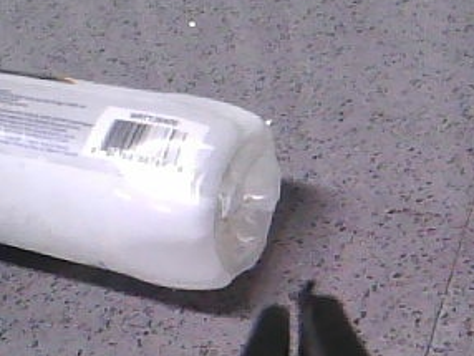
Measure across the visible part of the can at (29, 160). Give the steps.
Actual size ≈ 6.6 cm
Opposite edges: (9, 243), (51, 76)
Apparent size = √((51 - 9)² + (243 - 76)²) = 172 px
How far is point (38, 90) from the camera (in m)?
0.314
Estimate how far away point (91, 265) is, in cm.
30.9
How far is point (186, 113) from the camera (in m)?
0.293
